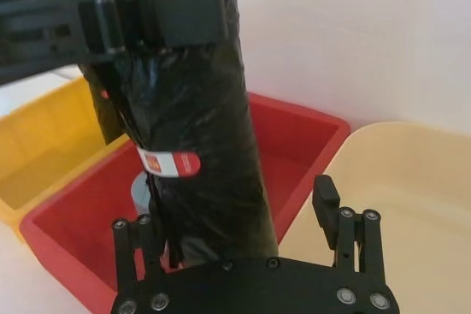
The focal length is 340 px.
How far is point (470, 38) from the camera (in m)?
0.24
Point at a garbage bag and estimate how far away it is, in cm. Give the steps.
Position in the image: (179, 97)
Opposite edges: (108, 93), (243, 68)
Size in pixels = √((243 - 108)² + (93 - 68)²) = 137 px
True size ≈ 4.7 cm
Distance from the camera = focal length · true size / size in pixels = 340 · 4.7 / 137 = 11.7 cm
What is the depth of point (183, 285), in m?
0.09
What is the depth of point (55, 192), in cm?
27.6
